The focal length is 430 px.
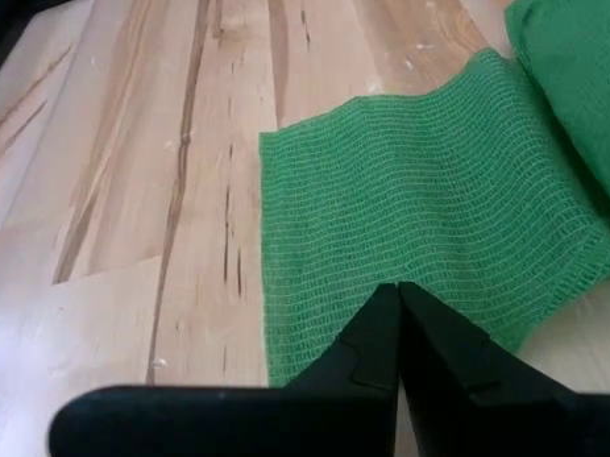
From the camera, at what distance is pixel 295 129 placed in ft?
0.55

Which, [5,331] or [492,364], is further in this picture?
[5,331]

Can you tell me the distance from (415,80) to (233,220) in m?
0.09

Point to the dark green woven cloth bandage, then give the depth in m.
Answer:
(448, 202), 0.126 m

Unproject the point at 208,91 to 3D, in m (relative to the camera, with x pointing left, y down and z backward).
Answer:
(0.045, -0.065, -0.208)

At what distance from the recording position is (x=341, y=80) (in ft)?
0.59

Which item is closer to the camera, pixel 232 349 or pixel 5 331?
pixel 232 349

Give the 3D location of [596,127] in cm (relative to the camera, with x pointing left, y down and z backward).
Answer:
(-7.4, -2.6, -10.1)

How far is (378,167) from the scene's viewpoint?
13.9 centimetres

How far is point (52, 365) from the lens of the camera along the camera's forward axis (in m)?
0.14

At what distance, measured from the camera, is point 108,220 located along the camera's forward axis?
0.17 meters

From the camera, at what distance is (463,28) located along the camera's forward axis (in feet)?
0.58

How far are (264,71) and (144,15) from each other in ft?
0.44

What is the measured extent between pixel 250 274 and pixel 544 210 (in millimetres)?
87

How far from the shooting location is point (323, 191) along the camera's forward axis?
0.472ft

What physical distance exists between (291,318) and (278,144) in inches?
2.85

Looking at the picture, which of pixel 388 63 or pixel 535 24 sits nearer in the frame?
pixel 535 24

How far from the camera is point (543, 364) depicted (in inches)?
3.69
